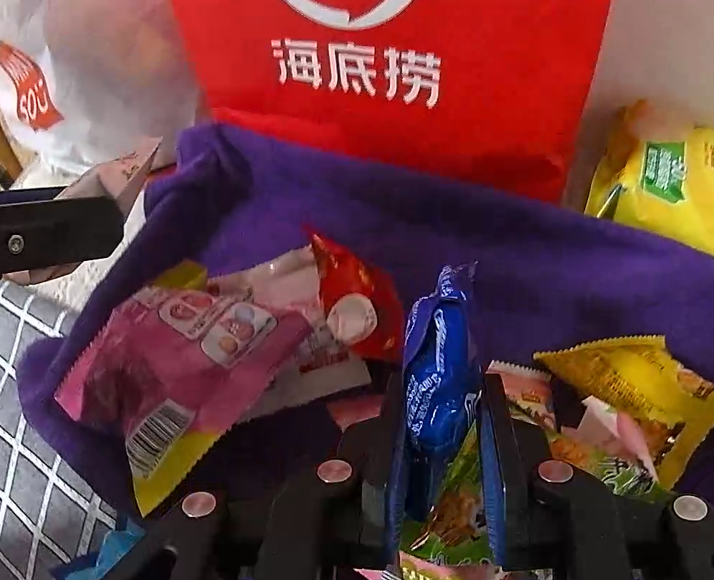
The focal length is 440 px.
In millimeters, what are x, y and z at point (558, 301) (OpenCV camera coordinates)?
(97, 6, 197)

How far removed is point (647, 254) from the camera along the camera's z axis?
0.600 feet

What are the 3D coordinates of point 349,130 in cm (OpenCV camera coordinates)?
(-0.6, -8.6, 23.0)

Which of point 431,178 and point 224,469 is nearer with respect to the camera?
point 224,469

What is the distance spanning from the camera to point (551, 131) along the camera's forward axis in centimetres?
17.2

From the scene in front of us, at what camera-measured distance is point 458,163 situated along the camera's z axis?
0.696ft

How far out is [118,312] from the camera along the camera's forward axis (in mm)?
165

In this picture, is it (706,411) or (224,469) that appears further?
(224,469)

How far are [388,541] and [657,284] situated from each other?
185 mm

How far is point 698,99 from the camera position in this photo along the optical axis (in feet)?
0.678

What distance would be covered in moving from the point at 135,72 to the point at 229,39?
3.42 inches

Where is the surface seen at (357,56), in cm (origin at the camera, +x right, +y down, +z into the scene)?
(-0.4, -11.0, 19.0)

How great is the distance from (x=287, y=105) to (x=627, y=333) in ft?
0.726

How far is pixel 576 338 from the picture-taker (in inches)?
7.53

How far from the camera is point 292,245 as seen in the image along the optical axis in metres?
0.247

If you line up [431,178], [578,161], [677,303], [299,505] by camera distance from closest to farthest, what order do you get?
[299,505]
[677,303]
[431,178]
[578,161]

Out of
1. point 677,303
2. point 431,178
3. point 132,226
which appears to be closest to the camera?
point 677,303

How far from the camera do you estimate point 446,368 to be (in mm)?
98

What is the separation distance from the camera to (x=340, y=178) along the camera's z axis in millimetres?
243

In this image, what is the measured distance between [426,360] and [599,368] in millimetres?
95

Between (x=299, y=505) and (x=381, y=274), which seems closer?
(x=299, y=505)

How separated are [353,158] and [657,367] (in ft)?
0.605

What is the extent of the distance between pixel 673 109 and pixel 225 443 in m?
0.330
